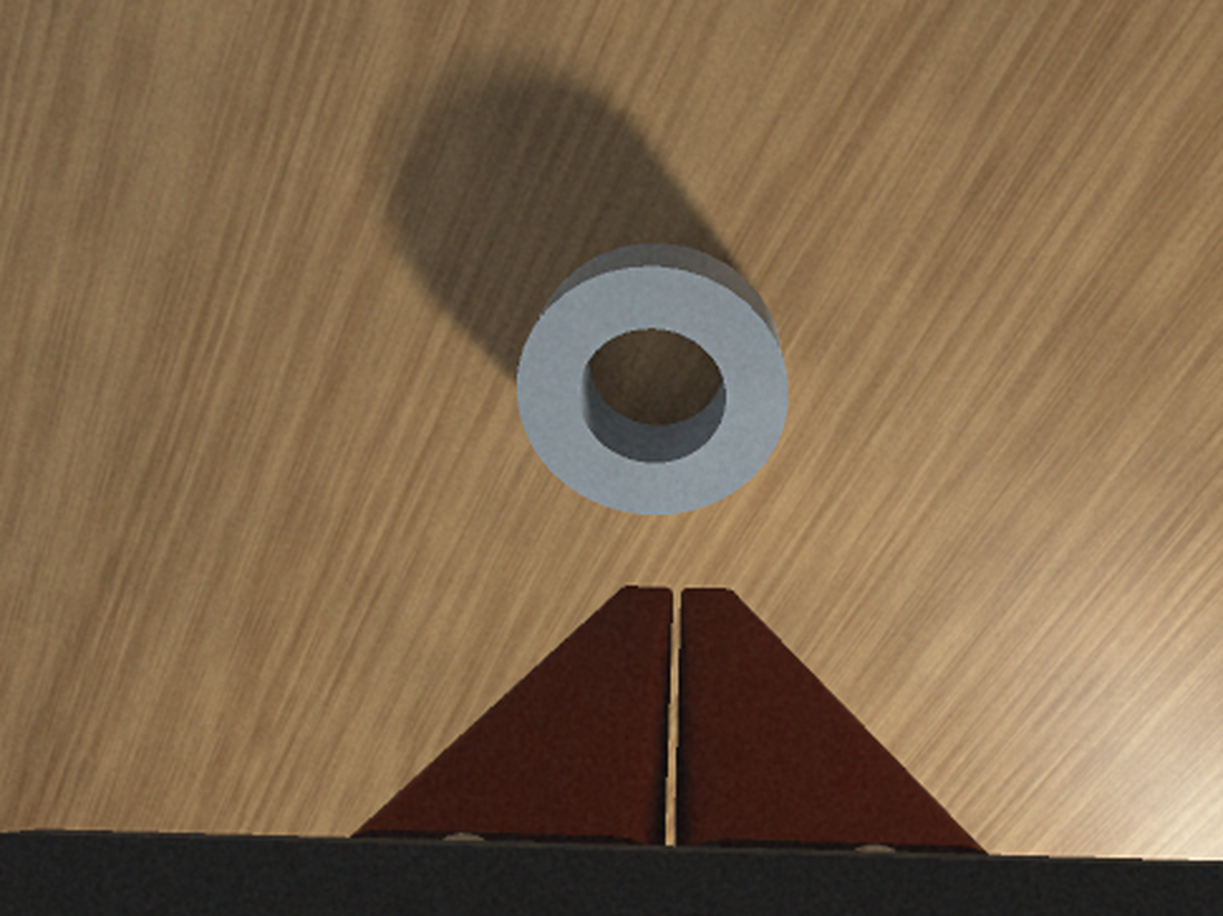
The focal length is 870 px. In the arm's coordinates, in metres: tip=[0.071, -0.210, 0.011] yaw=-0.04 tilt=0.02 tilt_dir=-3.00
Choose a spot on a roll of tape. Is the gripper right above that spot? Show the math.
Roll of tape: pixel (639, 450)
Going straight down, the gripper lands at: (688, 384)
Error right in the image ≈ -0.011 m
Error up in the image ≈ -0.010 m
Image right, in the arm's axes = (cos(yaw), sin(yaw)) = (cos(-0.04), sin(-0.04)) = (0.999, -0.040)
Image up, in the arm's axes = (-sin(yaw), cos(yaw)) = (0.040, 0.999)
Move = error right × image right + error up × image up = -0.011 × (0.999, -0.040) + (-0.010) × (0.040, 0.999) = (-0.011, -0.010) m
Goal = tip + move = (0.071, -0.210) + (-0.011, -0.010) = (0.060, -0.220) m
Length of the move = √((-0.011)² + (-0.010)²) = 0.015 m
Lined up (within 0.02 m)? 0.015 < 0.02, so yes
